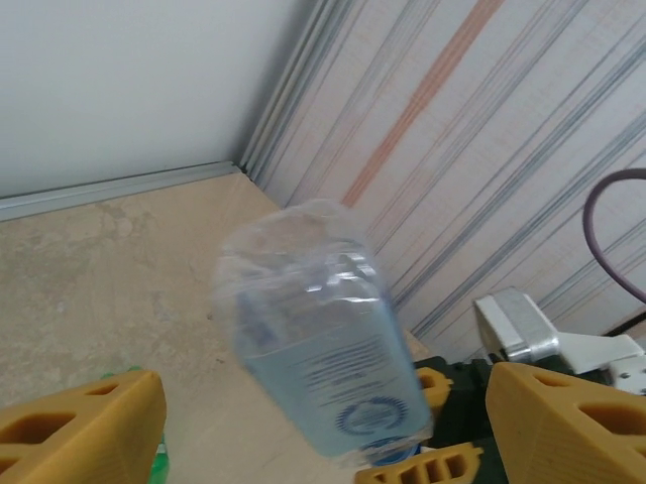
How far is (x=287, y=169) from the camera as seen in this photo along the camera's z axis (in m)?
0.918

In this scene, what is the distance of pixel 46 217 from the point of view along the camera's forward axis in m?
0.559

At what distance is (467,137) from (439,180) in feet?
0.303

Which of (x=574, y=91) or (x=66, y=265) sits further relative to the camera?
(x=574, y=91)

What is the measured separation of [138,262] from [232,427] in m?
0.275

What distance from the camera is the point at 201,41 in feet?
2.227

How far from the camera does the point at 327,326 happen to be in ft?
0.426

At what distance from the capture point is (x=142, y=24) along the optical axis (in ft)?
1.897

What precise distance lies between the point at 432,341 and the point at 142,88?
74.3 centimetres

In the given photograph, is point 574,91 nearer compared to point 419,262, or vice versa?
point 574,91

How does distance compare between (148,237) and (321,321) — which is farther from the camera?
(148,237)

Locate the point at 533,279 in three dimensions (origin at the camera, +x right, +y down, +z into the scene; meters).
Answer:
(0.388, 0.073, 0.707)

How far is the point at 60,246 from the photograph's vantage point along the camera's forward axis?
53.6 centimetres

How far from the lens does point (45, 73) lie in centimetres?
52.6

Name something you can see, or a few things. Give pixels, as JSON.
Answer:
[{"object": "blurred clear bottle", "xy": [323, 363]}]

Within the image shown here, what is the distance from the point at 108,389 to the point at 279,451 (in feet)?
1.532

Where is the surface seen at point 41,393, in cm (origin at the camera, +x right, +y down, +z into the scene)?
(-28.9, 16.1, 40.5)

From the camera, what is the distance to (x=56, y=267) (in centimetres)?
51.1
